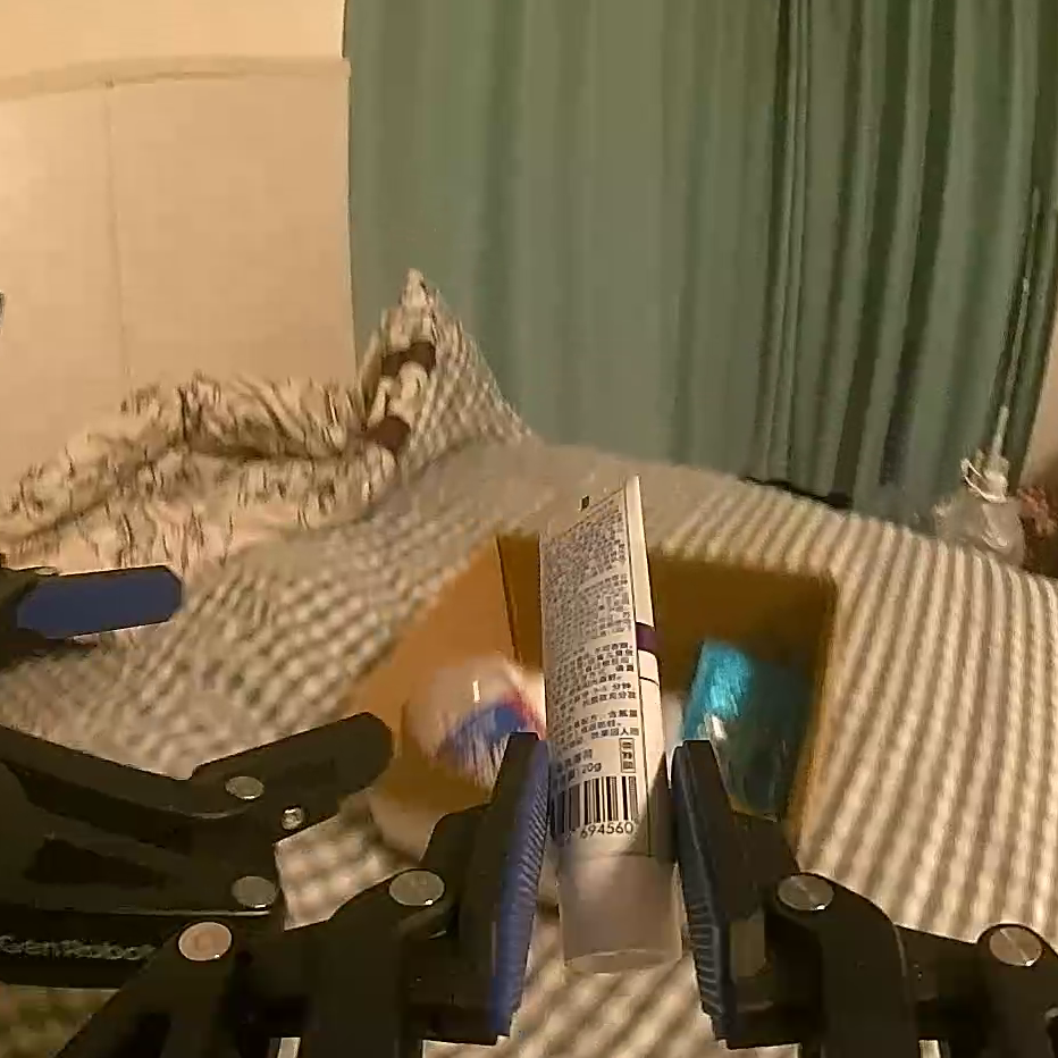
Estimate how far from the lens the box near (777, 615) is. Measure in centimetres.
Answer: 41.0 cm
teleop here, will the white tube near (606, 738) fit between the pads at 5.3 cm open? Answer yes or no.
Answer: Yes
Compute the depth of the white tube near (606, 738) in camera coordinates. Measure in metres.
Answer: 0.123 m
